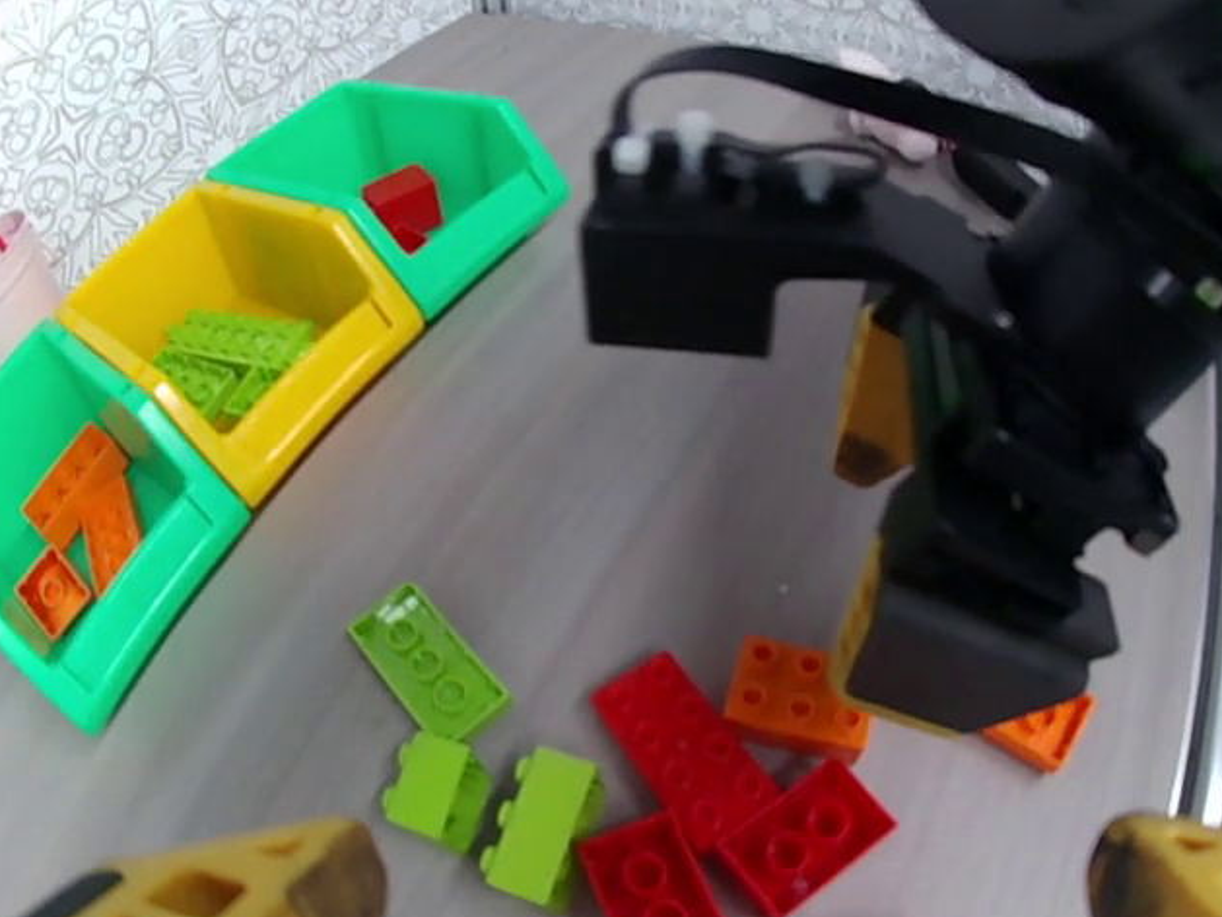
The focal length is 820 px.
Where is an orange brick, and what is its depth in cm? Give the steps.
Pixel: (781, 706)
Opposite edges: (790, 748), (813, 652)
Span in pixels = √((813 - 790)² + (748 - 652)²) = 99 px
Physical span ≈ 3.3 cm
Depth = focal length · physical span / span in pixels = 820 · 3.3 / 99 = 27.3 cm
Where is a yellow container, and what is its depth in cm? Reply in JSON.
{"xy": [232, 249], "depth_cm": 37.9}
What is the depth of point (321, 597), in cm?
29.8
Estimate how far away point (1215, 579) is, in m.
0.313
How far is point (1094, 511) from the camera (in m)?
0.150
